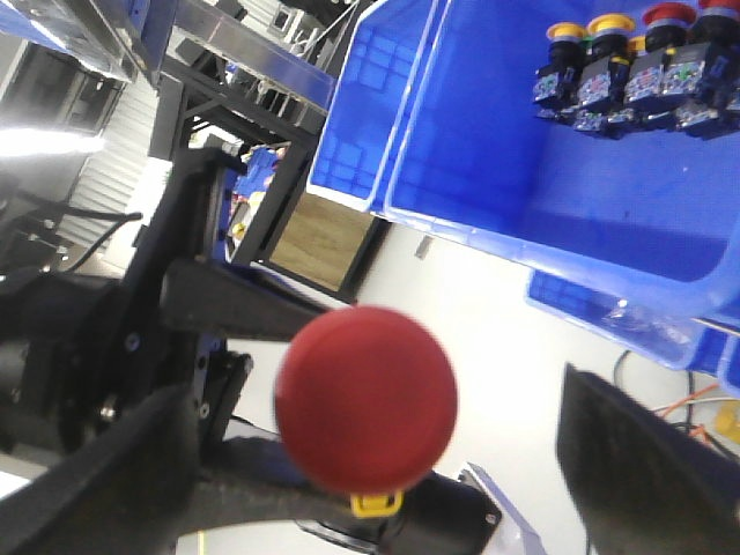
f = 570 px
Which image half, right or left, should the arm drop a lid in so it is on the other side from the part of the blue crate at (x=633, y=220)? Format: JSON
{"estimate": "left"}
To push the blue crate at (x=633, y=220) off the farther of the photo's left and right edges, which side of it do I poke, left or right? Format: JSON
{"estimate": "right"}
